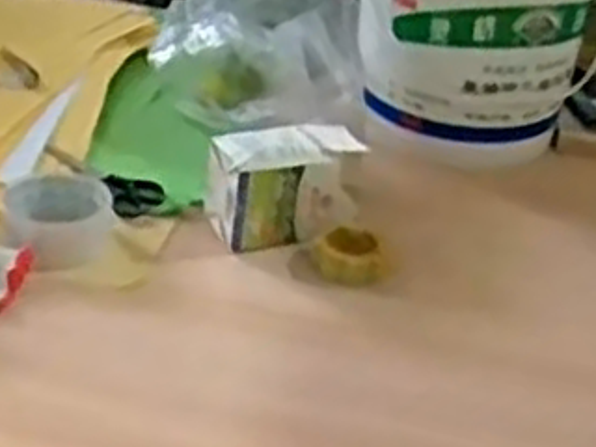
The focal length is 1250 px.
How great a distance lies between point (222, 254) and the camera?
1.038m

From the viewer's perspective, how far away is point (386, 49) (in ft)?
3.909

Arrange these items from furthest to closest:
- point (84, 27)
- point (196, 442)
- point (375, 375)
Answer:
point (84, 27) → point (375, 375) → point (196, 442)

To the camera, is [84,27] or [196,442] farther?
[84,27]

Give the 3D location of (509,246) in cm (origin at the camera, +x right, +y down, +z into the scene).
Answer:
(18.4, 2.0, 108.0)

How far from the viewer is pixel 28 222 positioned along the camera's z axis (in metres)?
1.022

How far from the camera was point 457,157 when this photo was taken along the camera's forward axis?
1.194 meters

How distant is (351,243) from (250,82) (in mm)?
228

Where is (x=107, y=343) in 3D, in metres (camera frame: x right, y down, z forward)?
(-0.141, 0.089, 0.919)

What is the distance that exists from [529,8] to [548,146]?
0.555ft

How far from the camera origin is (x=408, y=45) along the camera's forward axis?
1.152 metres

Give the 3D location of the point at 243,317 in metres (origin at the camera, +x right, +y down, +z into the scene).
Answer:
(-0.042, 0.073, 0.959)

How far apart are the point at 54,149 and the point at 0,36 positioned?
20.7 centimetres

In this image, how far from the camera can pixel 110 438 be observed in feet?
2.746

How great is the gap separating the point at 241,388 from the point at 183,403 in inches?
1.76

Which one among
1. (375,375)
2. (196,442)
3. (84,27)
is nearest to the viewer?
(196,442)

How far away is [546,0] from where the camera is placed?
1.139 m

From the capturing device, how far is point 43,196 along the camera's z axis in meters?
1.056

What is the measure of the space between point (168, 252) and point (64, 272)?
0.294ft

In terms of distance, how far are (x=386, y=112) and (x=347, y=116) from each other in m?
0.038

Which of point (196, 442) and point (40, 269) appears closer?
point (196, 442)

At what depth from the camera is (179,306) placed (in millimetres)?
959

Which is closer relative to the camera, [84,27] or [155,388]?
[155,388]
